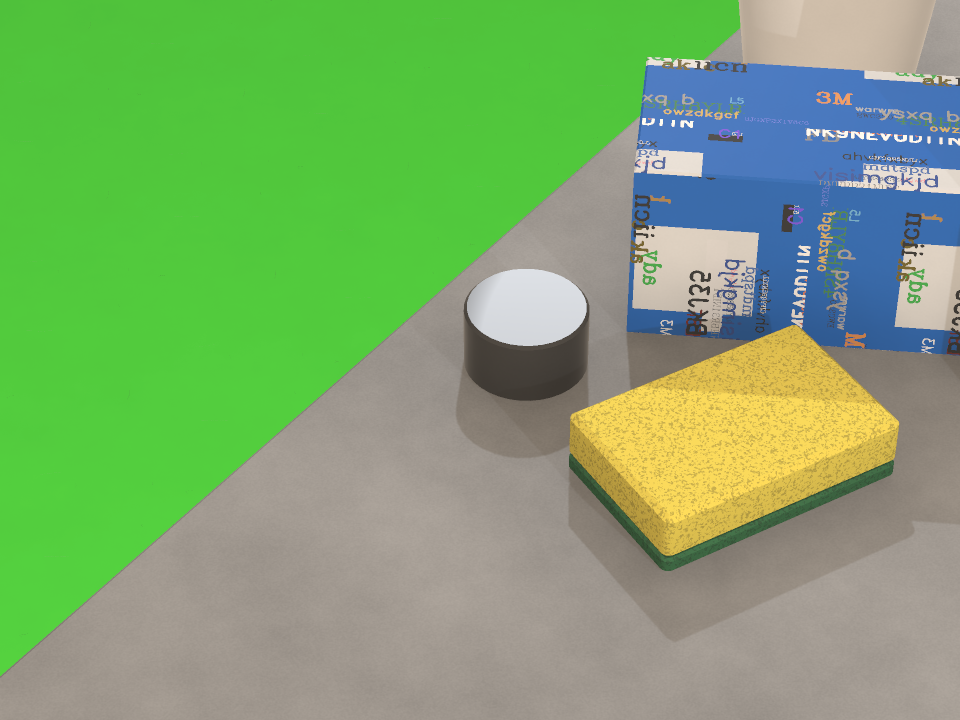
### how long is the thing, the sponge at <731, 446>
Round it.
approx. 10 centimeters

### Could you tell me whether the cylinder would fit into a gap 6 centimeters wide? True or false?
true

### Determine the distance from the cylinder at <526, 334> to the sponge at <731, 446>. Round it.
approx. 9 centimeters

